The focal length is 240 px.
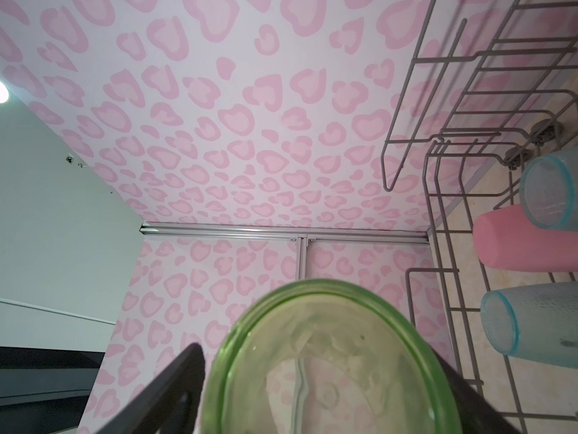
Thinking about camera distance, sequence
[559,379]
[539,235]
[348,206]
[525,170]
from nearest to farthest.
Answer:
[525,170] < [539,235] < [559,379] < [348,206]

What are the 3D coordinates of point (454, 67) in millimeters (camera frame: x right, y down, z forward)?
(253, -214, 355)

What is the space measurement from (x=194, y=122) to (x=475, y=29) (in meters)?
0.491

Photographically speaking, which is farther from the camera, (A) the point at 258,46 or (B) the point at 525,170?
(A) the point at 258,46

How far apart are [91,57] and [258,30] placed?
0.962 feet

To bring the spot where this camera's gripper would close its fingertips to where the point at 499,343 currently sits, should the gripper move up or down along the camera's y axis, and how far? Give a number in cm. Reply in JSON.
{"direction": "down", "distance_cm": 6.9}

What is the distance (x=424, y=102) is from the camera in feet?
1.338

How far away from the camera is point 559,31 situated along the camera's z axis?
0.298m

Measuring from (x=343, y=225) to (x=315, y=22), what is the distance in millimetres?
540

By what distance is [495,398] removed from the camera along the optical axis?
423 mm

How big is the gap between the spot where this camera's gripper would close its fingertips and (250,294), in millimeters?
696

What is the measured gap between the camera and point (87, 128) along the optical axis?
56.2 centimetres

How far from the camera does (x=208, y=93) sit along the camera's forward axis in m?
0.456

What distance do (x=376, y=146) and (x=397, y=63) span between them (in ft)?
0.524

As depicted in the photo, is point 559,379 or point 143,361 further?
point 143,361

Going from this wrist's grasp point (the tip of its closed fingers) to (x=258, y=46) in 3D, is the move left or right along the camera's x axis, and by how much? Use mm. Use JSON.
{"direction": "left", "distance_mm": 51}

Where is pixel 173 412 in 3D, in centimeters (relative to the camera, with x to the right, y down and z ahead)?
(-3.6, 5.7, 7.8)

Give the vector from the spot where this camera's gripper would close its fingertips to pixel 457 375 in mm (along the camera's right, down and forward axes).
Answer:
(46, -6, -24)

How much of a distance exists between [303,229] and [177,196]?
39.3 cm

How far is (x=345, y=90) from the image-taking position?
41.4cm

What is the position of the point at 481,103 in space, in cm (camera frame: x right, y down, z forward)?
(32.8, -18.0, 39.3)

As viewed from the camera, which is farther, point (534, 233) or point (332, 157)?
point (332, 157)

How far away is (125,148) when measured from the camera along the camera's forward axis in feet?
1.968

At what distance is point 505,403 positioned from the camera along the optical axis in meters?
0.399

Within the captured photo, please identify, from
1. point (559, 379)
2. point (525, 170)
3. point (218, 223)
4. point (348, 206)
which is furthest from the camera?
point (218, 223)

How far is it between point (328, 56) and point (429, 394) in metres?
0.417

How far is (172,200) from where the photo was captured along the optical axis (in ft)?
2.500
